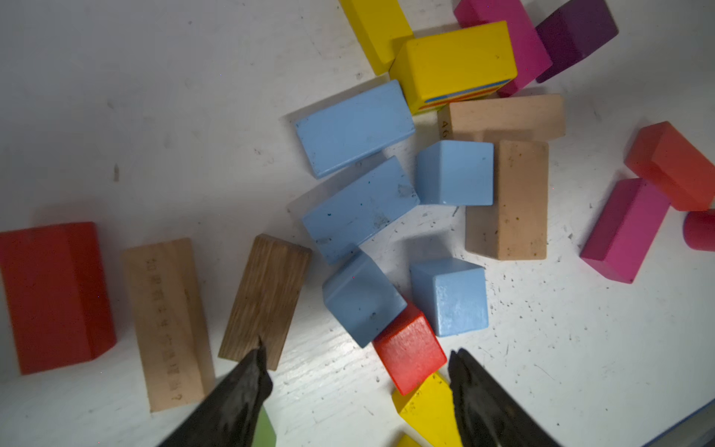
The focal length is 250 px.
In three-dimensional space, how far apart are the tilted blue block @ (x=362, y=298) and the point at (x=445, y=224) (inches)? ~2.9 in.
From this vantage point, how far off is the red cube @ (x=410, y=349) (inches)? ~4.9 in.
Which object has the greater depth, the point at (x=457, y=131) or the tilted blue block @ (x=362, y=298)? The point at (x=457, y=131).
